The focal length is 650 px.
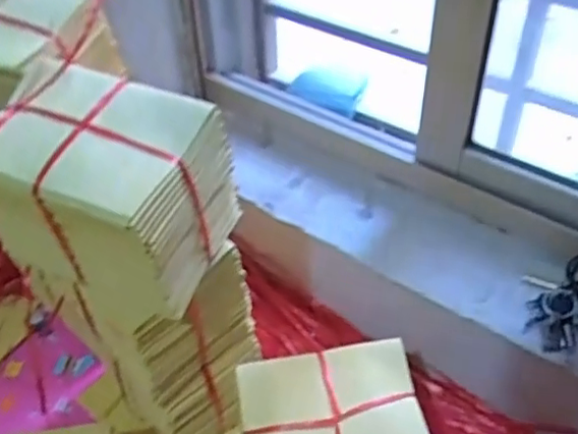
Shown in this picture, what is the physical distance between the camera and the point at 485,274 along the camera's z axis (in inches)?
26.55

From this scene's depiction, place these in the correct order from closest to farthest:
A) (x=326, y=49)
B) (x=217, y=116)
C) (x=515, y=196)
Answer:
(x=217, y=116) → (x=515, y=196) → (x=326, y=49)

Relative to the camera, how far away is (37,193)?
44.5 centimetres

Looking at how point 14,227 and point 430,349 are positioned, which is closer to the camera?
point 14,227

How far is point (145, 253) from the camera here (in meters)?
0.446

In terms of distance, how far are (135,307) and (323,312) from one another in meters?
0.339

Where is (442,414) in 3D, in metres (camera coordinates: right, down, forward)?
(0.165, 0.213, 0.702)

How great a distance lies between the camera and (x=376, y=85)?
41.72 inches

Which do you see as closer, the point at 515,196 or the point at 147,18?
the point at 515,196

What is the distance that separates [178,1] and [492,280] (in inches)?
20.92

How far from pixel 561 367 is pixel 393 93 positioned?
1.895 feet

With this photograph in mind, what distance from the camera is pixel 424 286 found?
0.681 meters

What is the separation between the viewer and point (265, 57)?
1104mm

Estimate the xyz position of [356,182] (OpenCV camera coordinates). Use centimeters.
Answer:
(8.1, -4.1, 77.9)

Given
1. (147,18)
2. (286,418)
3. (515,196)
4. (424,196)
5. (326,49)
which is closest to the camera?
(286,418)

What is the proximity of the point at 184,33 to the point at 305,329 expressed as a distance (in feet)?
1.425

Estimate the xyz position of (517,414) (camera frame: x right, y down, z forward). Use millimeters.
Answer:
(237, 205, 677)

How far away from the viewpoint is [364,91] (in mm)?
1109

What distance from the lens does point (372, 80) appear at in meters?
1.047

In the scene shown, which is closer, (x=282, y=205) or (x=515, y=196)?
(x=515, y=196)

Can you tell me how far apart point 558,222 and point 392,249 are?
0.171 meters

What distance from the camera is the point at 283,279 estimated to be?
0.842m

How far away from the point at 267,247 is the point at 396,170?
0.193m
